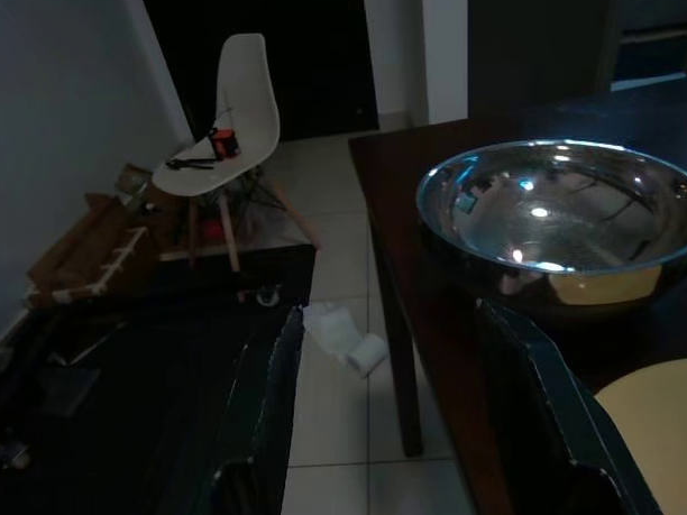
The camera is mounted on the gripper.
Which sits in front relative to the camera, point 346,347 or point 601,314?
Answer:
The nearer one is point 601,314.
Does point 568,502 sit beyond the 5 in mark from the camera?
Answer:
no
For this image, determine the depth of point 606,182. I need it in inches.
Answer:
Maybe 13.2 in.
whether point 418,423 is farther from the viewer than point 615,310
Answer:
yes
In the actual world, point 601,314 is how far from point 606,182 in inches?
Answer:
roughly 5.2 in
